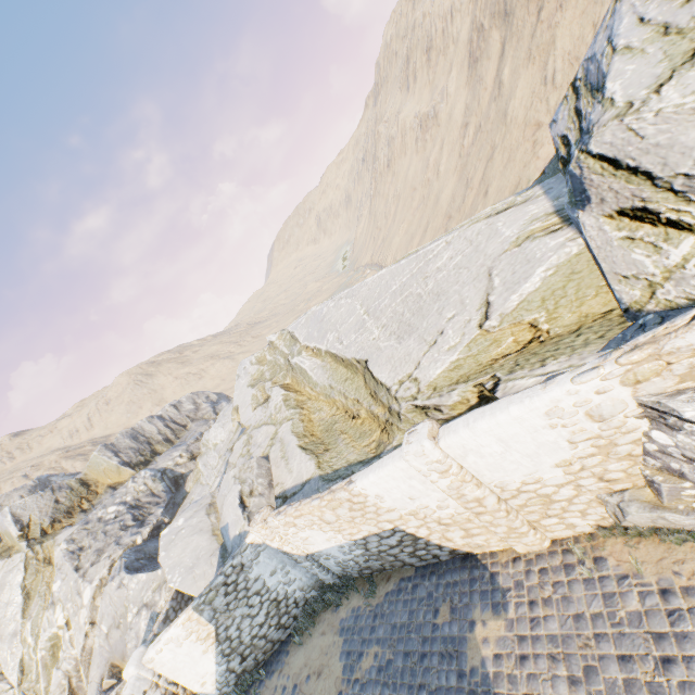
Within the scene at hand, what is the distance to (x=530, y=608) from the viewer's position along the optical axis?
5.98 m

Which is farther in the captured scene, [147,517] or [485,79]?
[485,79]

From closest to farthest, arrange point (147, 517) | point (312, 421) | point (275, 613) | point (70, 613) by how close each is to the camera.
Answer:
point (275, 613), point (312, 421), point (70, 613), point (147, 517)

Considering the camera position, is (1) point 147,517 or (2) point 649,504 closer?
(2) point 649,504

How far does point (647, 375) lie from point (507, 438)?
197 centimetres

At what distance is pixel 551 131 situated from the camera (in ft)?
27.2

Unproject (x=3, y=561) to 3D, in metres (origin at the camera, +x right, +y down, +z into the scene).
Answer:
(-23.44, 14.63, 23.70)

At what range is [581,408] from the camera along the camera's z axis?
4703mm

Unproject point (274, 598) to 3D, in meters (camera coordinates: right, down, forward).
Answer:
(-2.24, 7.67, 10.60)

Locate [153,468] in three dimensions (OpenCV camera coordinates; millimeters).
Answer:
(-14242, 8896, 25531)

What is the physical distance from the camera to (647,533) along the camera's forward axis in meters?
5.32

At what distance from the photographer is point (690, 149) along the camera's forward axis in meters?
4.47

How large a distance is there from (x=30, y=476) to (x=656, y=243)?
80.9 meters

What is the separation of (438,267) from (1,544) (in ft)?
124

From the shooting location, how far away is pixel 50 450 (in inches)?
2938

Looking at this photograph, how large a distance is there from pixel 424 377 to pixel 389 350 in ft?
6.12

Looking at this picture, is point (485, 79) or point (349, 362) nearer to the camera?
point (349, 362)

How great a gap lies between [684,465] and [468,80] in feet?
188

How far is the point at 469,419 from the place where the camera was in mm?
5660

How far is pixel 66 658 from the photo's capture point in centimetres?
1650

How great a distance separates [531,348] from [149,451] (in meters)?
31.7

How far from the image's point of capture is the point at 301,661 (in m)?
9.54

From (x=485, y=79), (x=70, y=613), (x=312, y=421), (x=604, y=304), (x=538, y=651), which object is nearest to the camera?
(x=538, y=651)
